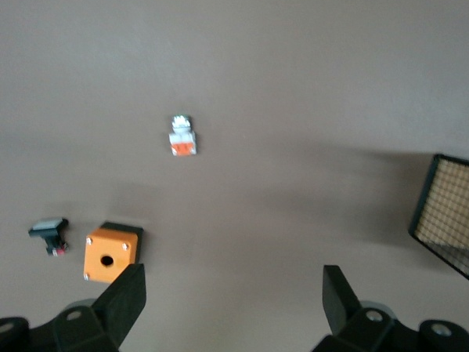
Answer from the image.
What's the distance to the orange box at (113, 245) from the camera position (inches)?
19.1 inches
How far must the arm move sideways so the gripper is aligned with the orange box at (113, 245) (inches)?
Left by 8.4 inches
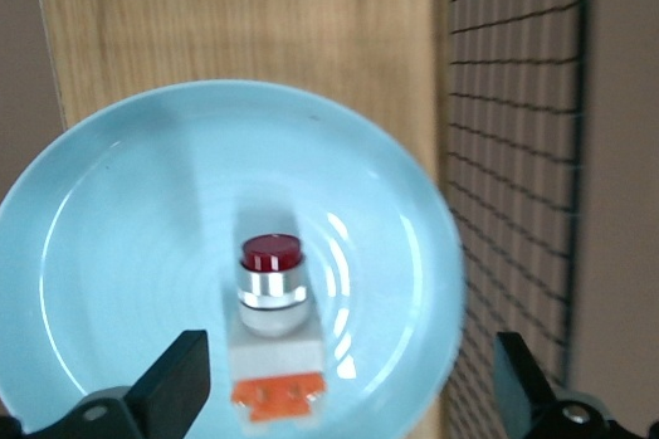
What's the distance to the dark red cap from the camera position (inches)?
7.3 inches
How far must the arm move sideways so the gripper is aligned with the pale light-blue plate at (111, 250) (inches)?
Left by 3.8 inches
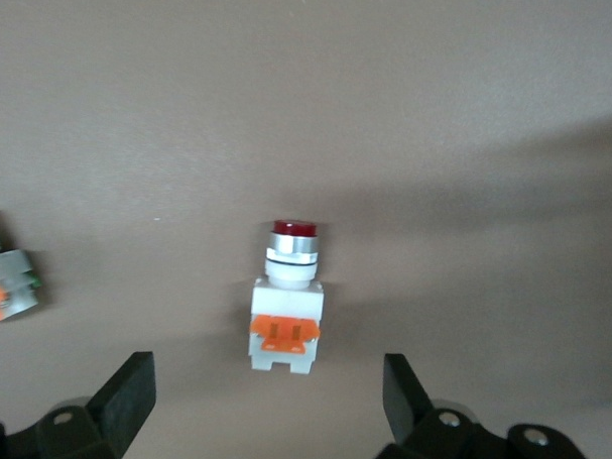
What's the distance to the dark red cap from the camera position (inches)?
8.1 inches
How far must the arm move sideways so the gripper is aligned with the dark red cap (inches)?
Right by 0.3 inches
